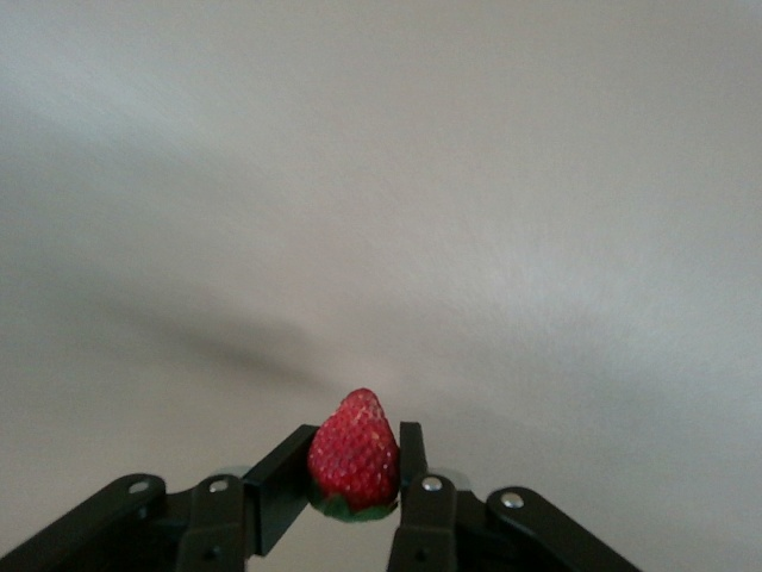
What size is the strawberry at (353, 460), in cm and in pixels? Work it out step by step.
Actual span ≈ 3.7 cm
Opposite edges: (353, 391), (353, 520)
Span in pixels = 520 - 391 = 129 px
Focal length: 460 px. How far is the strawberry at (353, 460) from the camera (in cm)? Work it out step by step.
Depth = focal length × actual span / span in pixels = 460 × 3.7 / 129 = 13.2 cm
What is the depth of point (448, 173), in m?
0.225
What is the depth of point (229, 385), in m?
0.227
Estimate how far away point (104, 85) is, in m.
0.205
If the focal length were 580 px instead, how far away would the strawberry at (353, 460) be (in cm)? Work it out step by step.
Depth = focal length × actual span / span in pixels = 580 × 3.7 / 129 = 16.6 cm
